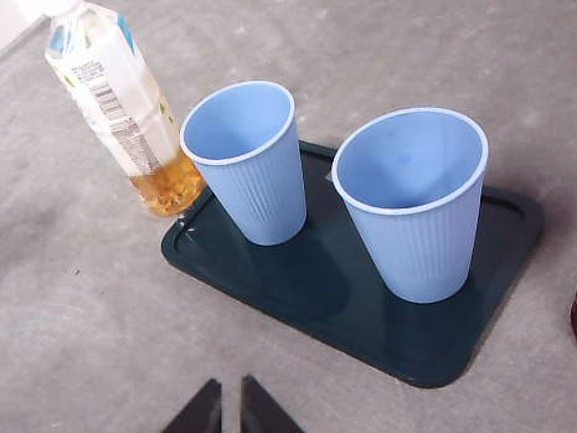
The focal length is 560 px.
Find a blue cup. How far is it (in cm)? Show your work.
Pixel: (238, 137)
Edges: (233, 85), (250, 241)
Apparent size = √((250 − 233)² + (241 − 85)²) = 157 px
Real size ≈ 12.0 cm
Depth = focal length × real size / apparent size = 560 × 12.0 / 157 = 42.8 cm
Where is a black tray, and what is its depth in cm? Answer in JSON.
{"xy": [315, 282], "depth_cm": 41.6}
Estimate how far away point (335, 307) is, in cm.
39.8
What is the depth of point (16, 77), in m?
0.802
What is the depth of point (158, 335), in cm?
44.1
